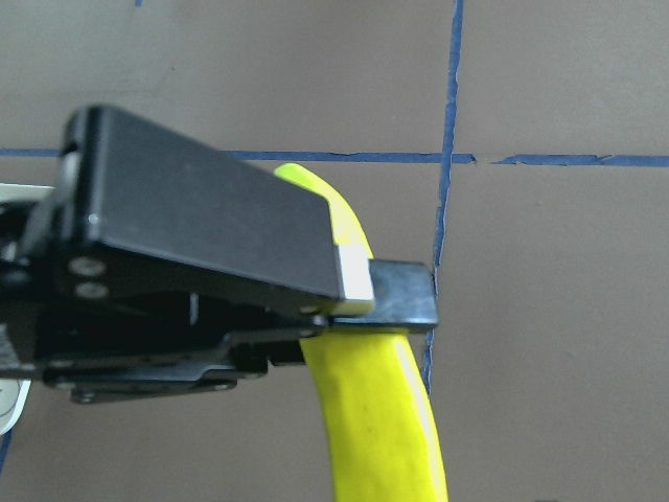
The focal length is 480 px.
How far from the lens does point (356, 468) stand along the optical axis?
13.3cm

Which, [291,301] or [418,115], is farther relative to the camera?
[418,115]

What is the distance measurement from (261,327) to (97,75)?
595mm

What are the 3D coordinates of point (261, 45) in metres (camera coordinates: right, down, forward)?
(-0.082, -0.227, 0.538)

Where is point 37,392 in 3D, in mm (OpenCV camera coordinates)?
(-299, 144, 483)

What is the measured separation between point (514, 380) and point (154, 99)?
47.8 cm

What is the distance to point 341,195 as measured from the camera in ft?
1.51

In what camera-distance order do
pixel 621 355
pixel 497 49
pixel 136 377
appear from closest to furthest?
pixel 136 377 < pixel 621 355 < pixel 497 49

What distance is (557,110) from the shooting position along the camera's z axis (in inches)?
16.91

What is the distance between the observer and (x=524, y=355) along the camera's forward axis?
0.38 m

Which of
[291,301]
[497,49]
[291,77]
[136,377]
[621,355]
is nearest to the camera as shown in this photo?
[291,301]

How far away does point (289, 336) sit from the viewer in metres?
0.12

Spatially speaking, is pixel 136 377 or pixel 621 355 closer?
pixel 136 377

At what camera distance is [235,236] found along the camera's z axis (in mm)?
97

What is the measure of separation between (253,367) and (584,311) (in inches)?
12.34

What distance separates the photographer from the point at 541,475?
0.35 meters

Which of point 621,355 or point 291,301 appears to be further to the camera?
point 621,355

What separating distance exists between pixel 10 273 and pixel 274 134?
42.9 cm

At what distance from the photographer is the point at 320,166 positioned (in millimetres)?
474

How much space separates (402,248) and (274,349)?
0.937 ft

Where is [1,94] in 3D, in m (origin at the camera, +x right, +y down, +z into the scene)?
(-0.436, -0.202, 0.627)

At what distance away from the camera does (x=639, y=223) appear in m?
0.39

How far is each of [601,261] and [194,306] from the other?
1.201 ft
